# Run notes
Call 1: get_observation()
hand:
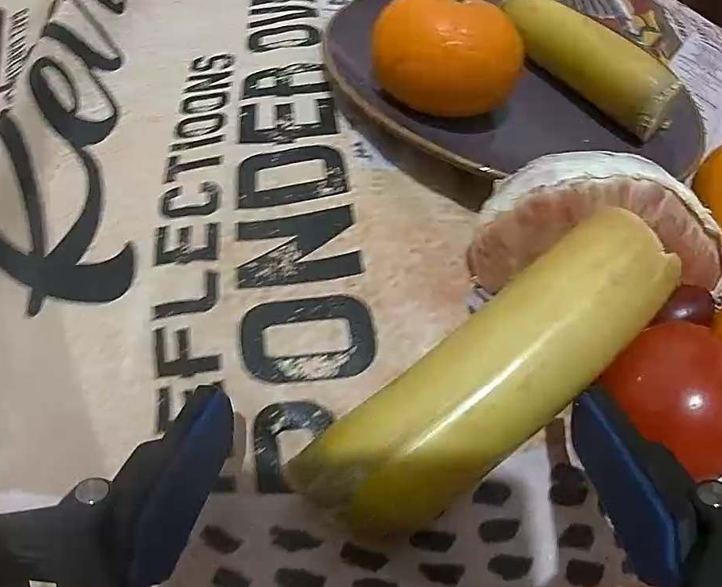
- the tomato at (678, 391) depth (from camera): 0.097 m
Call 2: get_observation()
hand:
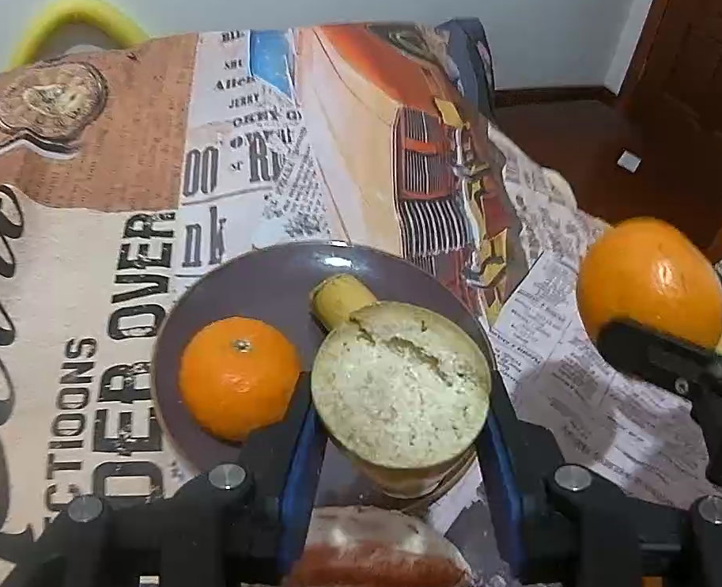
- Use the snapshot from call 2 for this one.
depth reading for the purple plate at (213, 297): 0.292 m
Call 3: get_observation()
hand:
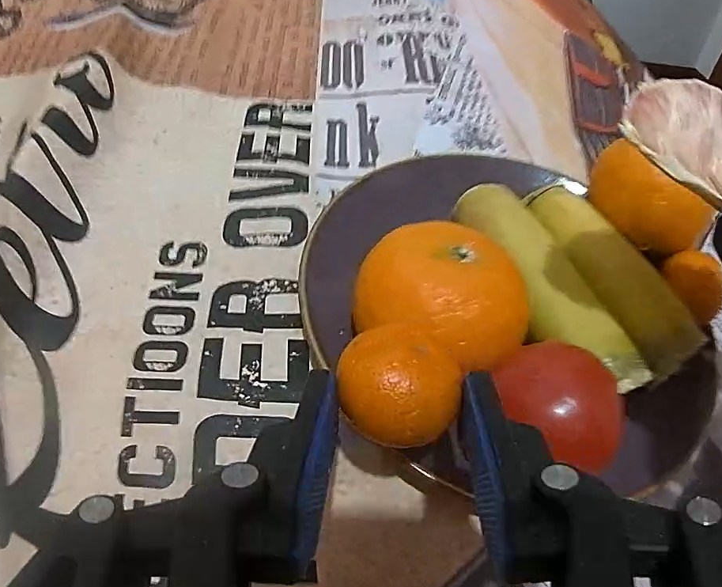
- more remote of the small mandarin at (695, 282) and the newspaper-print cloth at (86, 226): The newspaper-print cloth
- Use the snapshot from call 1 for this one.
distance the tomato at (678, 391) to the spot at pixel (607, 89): 0.153 m
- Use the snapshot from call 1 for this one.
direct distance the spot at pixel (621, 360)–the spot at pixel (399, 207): 0.092 m
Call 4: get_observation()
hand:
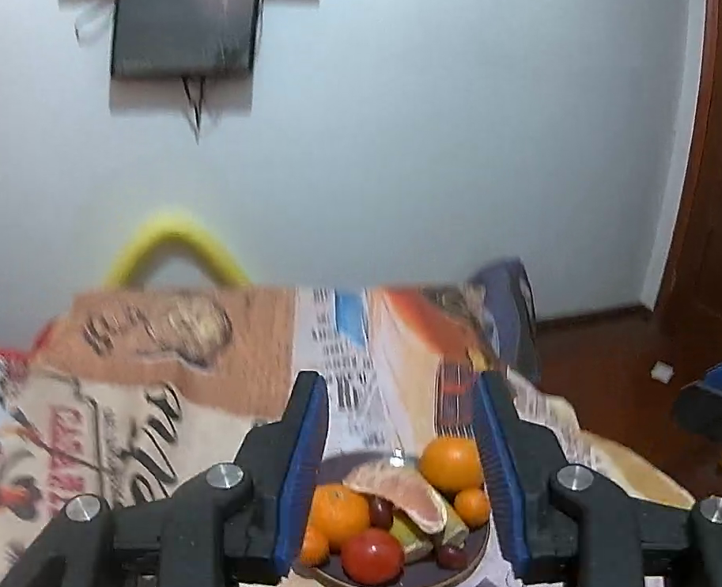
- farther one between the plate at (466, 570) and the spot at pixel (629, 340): The spot at pixel (629, 340)
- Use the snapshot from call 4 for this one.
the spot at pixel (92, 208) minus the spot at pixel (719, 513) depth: 1.173 m
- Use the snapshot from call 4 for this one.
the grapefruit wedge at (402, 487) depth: 0.400 m
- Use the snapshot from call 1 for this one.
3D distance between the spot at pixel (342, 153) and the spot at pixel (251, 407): 0.100 m
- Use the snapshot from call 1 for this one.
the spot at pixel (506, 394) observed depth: 0.100 m
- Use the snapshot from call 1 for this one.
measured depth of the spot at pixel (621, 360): 0.110 m
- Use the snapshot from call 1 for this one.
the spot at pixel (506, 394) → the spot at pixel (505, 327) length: 0.015 m
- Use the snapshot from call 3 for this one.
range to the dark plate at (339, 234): 0.205 m
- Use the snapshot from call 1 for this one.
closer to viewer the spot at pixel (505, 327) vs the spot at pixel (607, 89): The spot at pixel (505, 327)
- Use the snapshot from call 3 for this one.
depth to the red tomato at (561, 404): 0.126 m
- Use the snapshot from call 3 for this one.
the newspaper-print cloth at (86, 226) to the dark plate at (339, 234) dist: 0.126 m
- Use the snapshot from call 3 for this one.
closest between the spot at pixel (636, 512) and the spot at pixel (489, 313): The spot at pixel (636, 512)
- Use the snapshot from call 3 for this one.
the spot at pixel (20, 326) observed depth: 0.170 m
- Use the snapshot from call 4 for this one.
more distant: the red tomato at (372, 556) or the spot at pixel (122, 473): The spot at pixel (122, 473)
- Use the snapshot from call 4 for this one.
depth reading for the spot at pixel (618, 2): 1.461 m
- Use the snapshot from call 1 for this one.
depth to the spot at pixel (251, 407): 0.132 m
